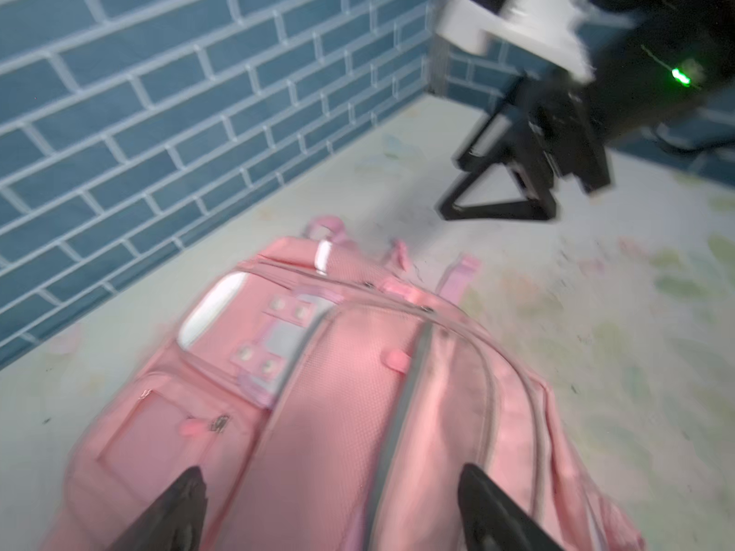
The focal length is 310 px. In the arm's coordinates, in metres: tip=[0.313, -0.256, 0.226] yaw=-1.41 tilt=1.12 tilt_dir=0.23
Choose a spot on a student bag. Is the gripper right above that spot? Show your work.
Student bag: at (328, 381)
Going straight down, the gripper lands at: (351, 517)
Gap right in the image ≈ -0.015 m
Gap up in the image ≈ 0.085 m
Image right, in the arm's axes = (cos(yaw), sin(yaw)) = (cos(-1.41), sin(-1.41)) = (0.160, -0.987)
Image up, in the arm's axes = (-sin(yaw), cos(yaw)) = (0.987, 0.160)
Move = gap right · image right + gap up · image up = -0.015 · (0.160, -0.987) + 0.085 · (0.987, 0.160) = (0.081, 0.028) m
Target = tip + move = (0.313, -0.256) + (0.081, 0.028) = (0.394, -0.228) m
Length of the move = √(0.081² + 0.028²) = 0.086 m
Lined up (within 0.02 m)? 0.086 ≥ 0.02, so no
